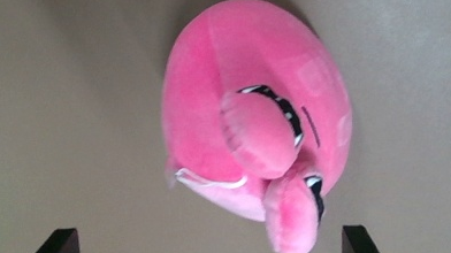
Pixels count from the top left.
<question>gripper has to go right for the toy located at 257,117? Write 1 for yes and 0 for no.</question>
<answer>1</answer>
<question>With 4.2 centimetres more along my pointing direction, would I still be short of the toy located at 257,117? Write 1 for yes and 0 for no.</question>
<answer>1</answer>
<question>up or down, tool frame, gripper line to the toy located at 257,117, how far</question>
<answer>up 2.5 centimetres</answer>
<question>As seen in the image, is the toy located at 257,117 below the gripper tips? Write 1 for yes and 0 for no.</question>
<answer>0</answer>
